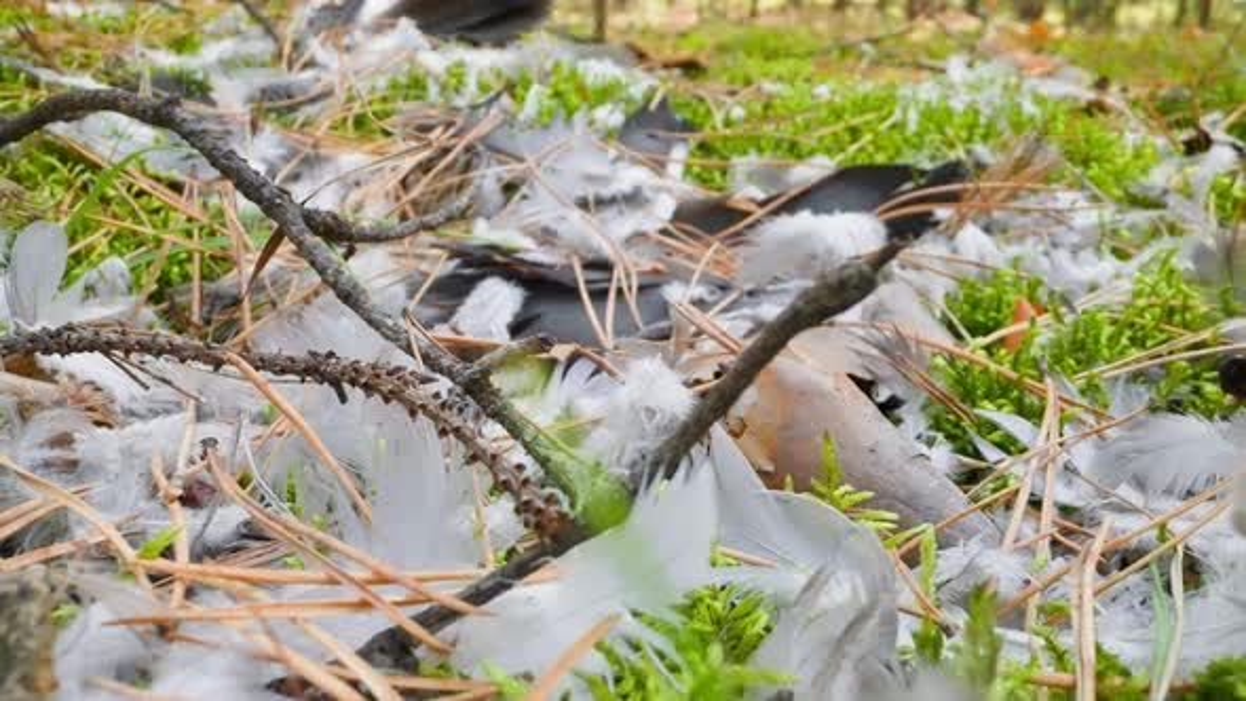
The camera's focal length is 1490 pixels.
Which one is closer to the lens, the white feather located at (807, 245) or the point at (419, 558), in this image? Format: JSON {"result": "point at (419, 558)"}
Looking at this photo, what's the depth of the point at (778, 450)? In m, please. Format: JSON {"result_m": 0.320}
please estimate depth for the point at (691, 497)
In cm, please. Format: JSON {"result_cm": 24.7}
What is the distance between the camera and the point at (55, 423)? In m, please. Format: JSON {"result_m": 0.294}
